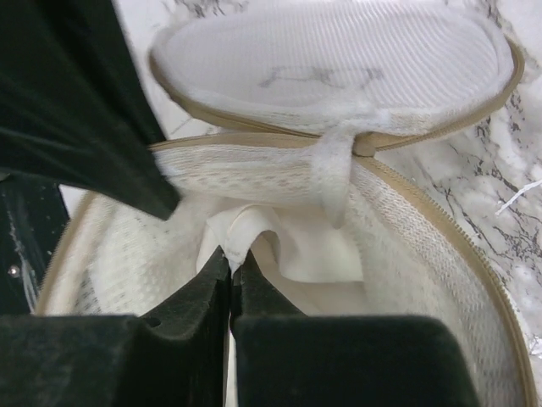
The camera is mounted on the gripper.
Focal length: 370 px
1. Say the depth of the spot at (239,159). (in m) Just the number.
0.111
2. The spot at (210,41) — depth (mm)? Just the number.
172
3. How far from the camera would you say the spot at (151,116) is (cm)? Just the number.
11.6
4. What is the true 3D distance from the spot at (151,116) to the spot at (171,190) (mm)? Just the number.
26
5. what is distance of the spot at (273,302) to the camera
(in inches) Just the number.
3.4
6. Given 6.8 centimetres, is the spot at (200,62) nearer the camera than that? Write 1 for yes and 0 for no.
0
